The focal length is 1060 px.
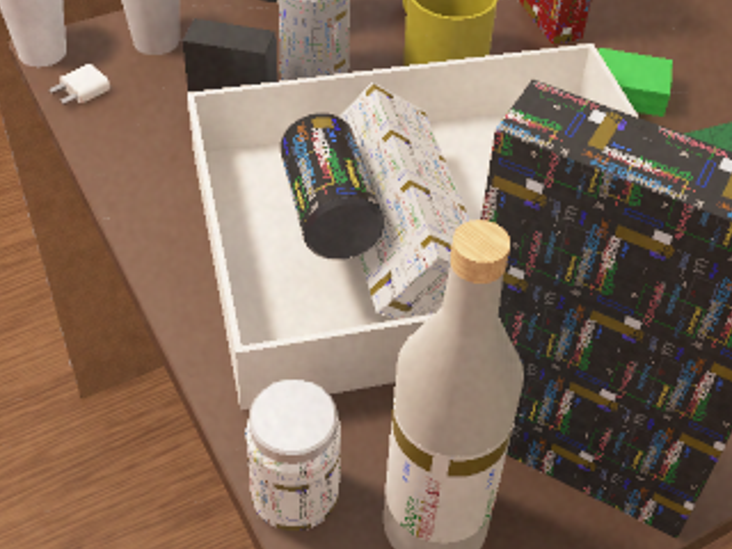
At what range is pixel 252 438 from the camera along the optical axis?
71.0 centimetres

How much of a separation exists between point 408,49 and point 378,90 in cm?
16.8

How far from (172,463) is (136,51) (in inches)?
35.20

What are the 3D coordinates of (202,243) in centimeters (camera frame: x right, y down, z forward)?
(-14.6, -2.8, 95.1)

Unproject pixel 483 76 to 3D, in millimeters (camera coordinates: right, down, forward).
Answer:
(116, -194, 1033)

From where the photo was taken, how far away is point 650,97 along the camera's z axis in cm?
107.0

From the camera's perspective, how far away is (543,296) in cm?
67.7

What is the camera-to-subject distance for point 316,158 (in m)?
0.858

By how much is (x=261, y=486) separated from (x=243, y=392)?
104mm

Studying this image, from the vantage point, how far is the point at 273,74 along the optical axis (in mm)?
1046

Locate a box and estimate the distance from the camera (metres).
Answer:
(227, 56), 1.011 metres

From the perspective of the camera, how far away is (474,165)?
1.024 meters

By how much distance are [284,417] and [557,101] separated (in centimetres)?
27.3

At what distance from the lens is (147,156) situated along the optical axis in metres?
1.021

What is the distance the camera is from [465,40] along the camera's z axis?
1.052m
